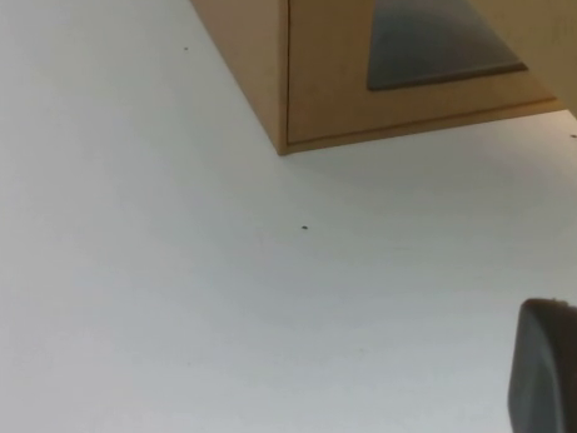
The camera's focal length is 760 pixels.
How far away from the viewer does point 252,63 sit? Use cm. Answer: 43.9 cm.
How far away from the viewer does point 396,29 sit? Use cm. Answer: 41.2 cm.
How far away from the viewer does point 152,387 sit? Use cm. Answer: 30.1 cm.
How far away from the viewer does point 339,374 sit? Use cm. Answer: 30.9 cm.
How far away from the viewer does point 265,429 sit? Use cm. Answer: 28.8 cm.
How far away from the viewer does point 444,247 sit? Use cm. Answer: 37.0 cm.
